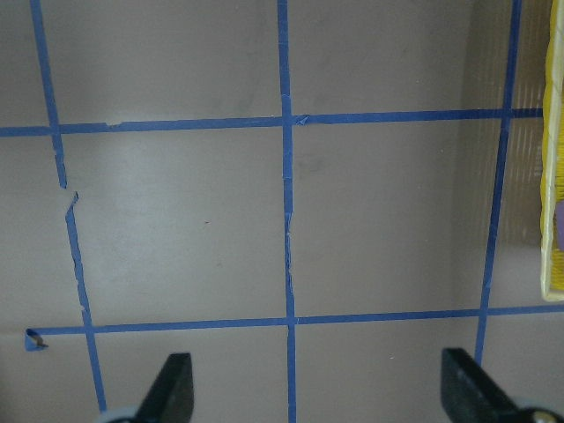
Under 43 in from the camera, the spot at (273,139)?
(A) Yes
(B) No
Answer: A
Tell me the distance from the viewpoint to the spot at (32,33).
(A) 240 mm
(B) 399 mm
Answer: B
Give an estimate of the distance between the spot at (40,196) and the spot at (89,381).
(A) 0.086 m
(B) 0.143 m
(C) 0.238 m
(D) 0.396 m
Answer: C
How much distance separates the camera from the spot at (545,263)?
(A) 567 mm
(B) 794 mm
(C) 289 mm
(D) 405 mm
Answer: D
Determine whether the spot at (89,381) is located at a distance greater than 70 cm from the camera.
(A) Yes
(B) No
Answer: B
